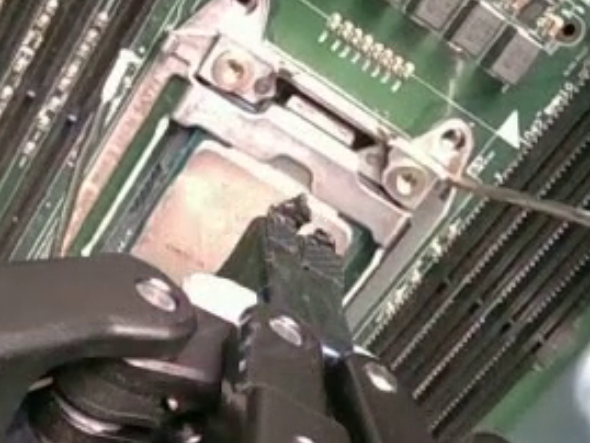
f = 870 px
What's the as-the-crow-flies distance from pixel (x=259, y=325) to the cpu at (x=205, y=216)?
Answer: They're about 8 cm apart.
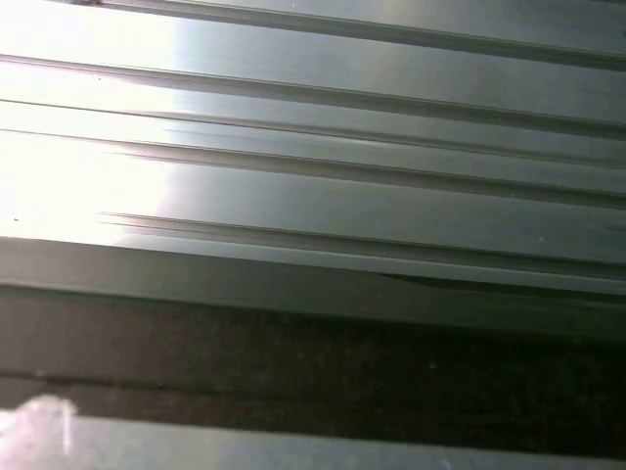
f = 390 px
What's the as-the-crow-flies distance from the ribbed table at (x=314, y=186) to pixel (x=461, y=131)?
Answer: They're about 9 cm apart.
